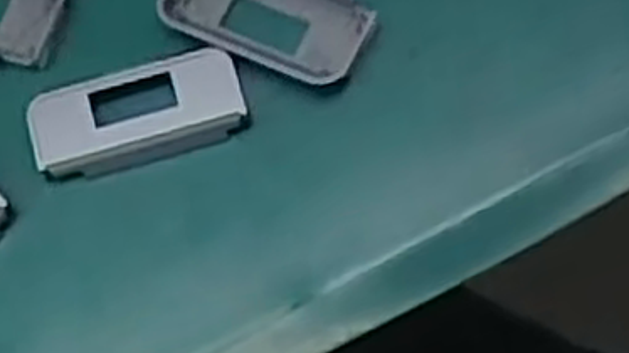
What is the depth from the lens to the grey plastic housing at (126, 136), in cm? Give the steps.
Edges: (30, 145), (241, 85)
True size across the line of sight: about 8.0 cm
Size in the image = sqrt((241 - 30)^2 + (145 - 85)^2) = 219 px
Focal length: about 1160 px
Distance from the camera = focal length * true size / size in the image = 1160 * 8.0 / 219 = 42.4 cm
